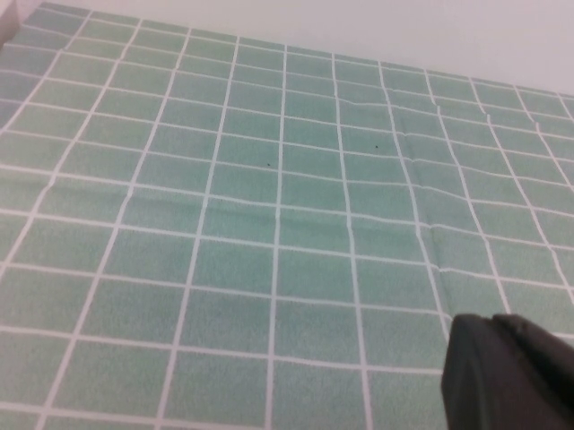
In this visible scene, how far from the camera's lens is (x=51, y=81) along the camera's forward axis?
0.575 metres

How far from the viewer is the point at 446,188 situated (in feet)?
1.738

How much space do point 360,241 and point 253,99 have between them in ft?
0.814

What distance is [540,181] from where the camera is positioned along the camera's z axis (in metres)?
0.564

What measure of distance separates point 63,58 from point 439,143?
0.427 m

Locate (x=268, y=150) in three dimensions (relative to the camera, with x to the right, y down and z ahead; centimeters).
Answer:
(-2.0, -7.0, 54.4)

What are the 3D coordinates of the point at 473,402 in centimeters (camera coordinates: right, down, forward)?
(3.2, 3.2, 9.6)

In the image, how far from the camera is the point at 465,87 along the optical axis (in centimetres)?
71.3

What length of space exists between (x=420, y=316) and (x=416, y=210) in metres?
0.129

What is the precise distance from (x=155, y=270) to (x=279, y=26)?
44.0 cm

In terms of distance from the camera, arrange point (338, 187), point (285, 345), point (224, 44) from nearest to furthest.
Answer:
point (285, 345) < point (338, 187) < point (224, 44)

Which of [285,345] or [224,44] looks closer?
[285,345]

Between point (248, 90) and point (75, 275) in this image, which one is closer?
point (75, 275)

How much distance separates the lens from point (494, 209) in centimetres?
51.4

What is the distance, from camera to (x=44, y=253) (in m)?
0.398

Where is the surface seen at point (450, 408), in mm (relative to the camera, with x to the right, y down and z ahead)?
(33, 38, 112)

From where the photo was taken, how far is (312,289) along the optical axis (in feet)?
1.322

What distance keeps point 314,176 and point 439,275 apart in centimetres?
15.4

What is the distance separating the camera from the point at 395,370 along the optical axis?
1.171 ft

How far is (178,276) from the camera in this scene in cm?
39.8

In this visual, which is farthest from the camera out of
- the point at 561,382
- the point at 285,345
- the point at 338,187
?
the point at 338,187

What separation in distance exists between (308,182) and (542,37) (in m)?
0.408

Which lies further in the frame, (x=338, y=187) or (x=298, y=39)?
(x=298, y=39)
